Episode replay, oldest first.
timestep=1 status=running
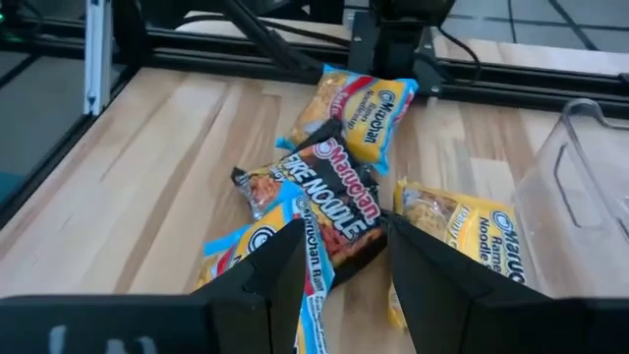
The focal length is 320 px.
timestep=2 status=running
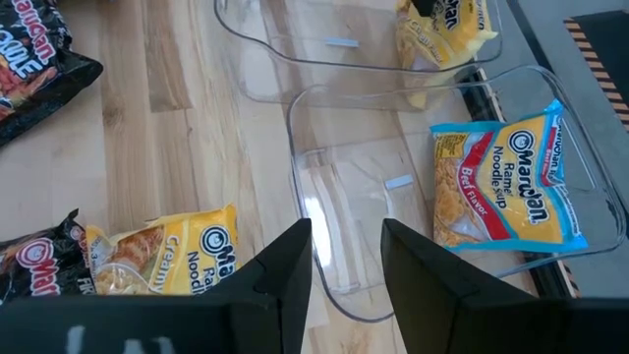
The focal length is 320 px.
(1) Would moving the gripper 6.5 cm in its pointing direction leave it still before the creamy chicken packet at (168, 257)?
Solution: Yes
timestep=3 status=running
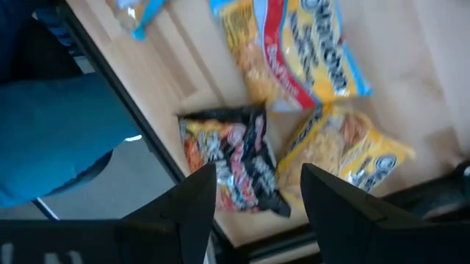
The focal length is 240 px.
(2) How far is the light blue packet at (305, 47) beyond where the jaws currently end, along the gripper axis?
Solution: Approx. 12 cm
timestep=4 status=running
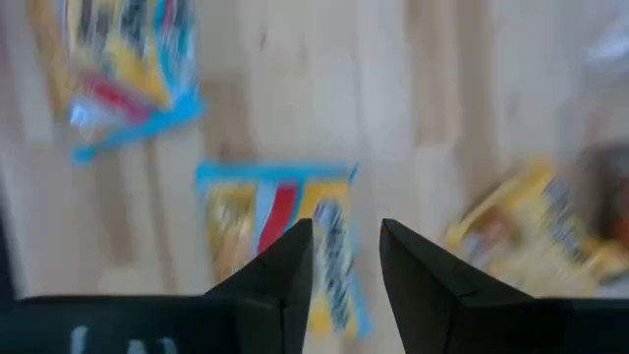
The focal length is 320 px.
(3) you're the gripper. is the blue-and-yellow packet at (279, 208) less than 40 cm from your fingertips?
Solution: Yes
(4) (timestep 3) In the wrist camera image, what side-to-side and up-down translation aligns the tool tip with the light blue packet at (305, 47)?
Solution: 4 cm to the right, 5 cm up
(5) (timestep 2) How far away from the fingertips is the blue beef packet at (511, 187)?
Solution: Approx. 24 cm
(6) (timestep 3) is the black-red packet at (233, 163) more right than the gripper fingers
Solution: No
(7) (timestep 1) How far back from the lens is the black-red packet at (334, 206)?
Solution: Approx. 27 cm
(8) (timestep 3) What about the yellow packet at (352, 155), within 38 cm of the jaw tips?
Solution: Yes
